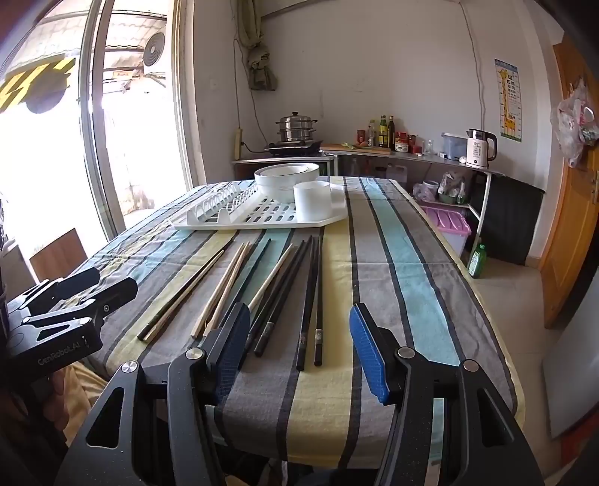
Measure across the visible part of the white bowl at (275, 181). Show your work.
Real size ~ 12.8 cm
Edge pixels: (259, 187), (315, 179)
Size in the image = sqrt((315 - 259)**2 + (187 - 179)**2) = 57 px
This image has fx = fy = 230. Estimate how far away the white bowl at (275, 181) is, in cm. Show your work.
Distance from the camera = focal length * real size / size in the image = 230 * 12.8 / 57 = 51.6 cm
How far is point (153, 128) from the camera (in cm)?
218.8
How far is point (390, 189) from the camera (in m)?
0.604
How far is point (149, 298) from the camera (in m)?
0.261
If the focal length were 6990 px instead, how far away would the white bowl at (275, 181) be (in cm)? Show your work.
Distance from the camera = focal length * real size / size in the image = 6990 * 12.8 / 57 = 1569.7 cm
